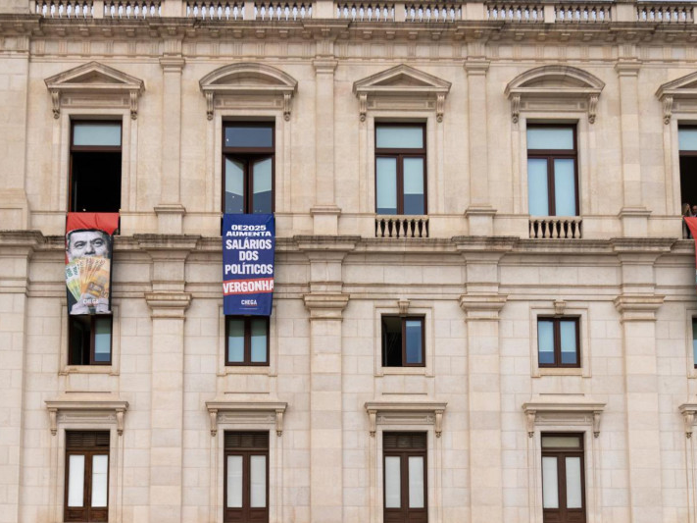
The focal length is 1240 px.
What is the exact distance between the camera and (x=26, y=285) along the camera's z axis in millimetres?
33806

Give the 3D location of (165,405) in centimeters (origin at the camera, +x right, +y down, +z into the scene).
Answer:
(-493, 387, 3339)

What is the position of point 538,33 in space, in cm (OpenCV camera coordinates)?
(549, -656, 3583)

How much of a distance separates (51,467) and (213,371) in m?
4.97

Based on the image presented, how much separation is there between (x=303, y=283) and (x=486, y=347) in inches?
210

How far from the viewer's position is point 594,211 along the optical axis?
3507 cm

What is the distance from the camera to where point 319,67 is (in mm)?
35502

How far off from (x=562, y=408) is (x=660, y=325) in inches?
146

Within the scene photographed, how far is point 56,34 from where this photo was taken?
117ft

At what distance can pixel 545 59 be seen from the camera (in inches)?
1415

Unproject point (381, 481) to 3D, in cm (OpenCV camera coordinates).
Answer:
(90, 592, 3350)

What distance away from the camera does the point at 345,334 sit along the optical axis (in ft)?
112

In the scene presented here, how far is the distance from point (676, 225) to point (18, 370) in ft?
61.1

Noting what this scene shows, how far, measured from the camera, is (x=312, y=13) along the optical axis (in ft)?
118

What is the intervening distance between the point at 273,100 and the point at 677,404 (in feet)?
46.2

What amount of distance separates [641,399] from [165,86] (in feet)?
52.1

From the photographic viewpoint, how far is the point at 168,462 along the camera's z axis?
33.1m

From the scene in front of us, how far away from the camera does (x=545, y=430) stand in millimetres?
33767
